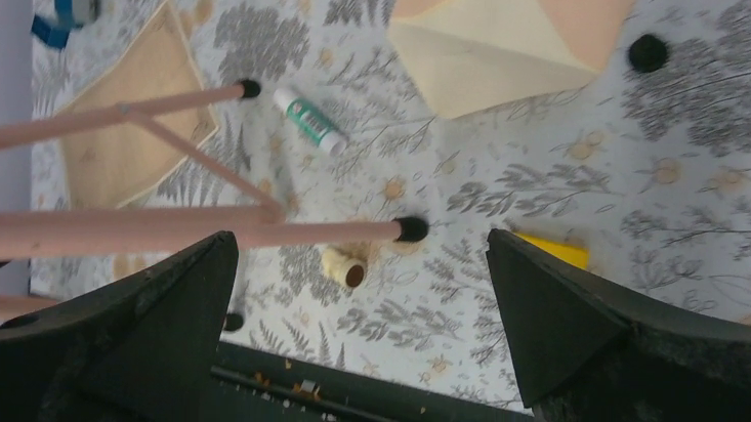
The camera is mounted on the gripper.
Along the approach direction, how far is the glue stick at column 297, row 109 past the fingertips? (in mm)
209 millimetres.
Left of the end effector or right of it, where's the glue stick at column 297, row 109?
Left.
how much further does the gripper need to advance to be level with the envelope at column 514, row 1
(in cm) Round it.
21 centimetres.
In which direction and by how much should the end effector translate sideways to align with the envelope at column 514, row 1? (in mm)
103 millimetres right.
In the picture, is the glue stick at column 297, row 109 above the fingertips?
Yes.
